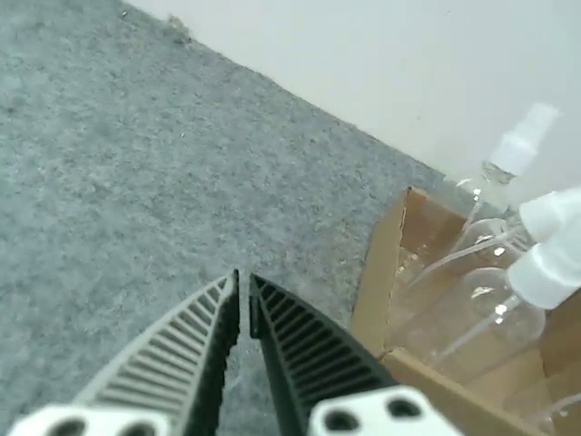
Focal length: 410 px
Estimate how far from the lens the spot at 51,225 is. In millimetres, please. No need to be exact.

Roughly 215 mm from the viewpoint.

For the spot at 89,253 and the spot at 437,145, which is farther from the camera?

Farther: the spot at 437,145

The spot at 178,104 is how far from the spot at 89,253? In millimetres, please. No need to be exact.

146 mm or so.

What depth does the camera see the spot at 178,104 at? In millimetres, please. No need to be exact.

Approximately 312 mm.

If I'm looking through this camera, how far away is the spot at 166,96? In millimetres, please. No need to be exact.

Around 312 mm.

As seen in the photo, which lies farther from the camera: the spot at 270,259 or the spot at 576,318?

The spot at 576,318 is further away.

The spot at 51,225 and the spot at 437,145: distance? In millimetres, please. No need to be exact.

Looks like 406 mm.

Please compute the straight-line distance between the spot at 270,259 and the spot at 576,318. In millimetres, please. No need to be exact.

Around 242 mm, point to point.

